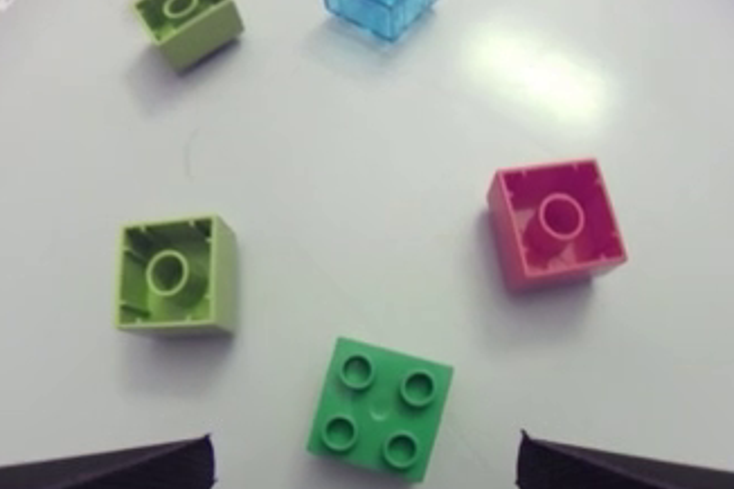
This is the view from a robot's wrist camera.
<question>Give me the width of the dark green four-stud brick at <386, 409>, please. Give it in millimetres. No need to be exact. Don't use digits.</question>
<answer>Thirty-one millimetres.</answer>
<question>What's the 3D distance the red brick at <557, 219> to the lime brick at <172, 273>, in millimetres? No need to be exact. Don't use digits.</question>
<answer>One hundred thirteen millimetres.</answer>
